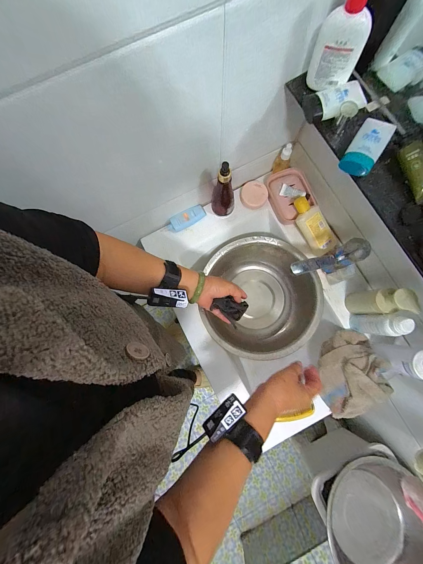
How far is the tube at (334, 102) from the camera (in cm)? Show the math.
Edge pixels: (303, 112), (364, 93)
True span ≈ 9.9 cm
Span in the image = √((364 − 303)² + (112 − 93)²) = 64 px
Focal length ≈ 220 px
Distance from the camera = focal length × true span ÷ span in the image = 220 × 9.9 ÷ 64 = 34.0 cm
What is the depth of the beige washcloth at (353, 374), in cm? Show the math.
Edge pixels: (328, 339), (371, 408)
True span ≈ 18.4 cm
Span in the image = √((371 − 328)² + (408 − 339)²) = 81 px
Distance from the camera = focal length × true span ÷ span in the image = 220 × 18.4 ÷ 81 = 50.0 cm
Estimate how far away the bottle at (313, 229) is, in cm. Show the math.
Edge pixels: (297, 197), (327, 252)
True span ≈ 15.1 cm
Span in the image = √((327 − 297)² + (252 − 197)²) = 63 px
Distance from the camera = focal length × true span ÷ span in the image = 220 × 15.1 ÷ 63 = 52.7 cm
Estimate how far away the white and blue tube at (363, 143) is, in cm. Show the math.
Edge pixels: (383, 121), (349, 175)
True span ≈ 9.6 cm
Span in the image = √((383 − 349)² + (175 − 121)²) = 64 px
Distance from the camera = focal length × true span ÷ span in the image = 220 × 9.6 ÷ 64 = 33.0 cm
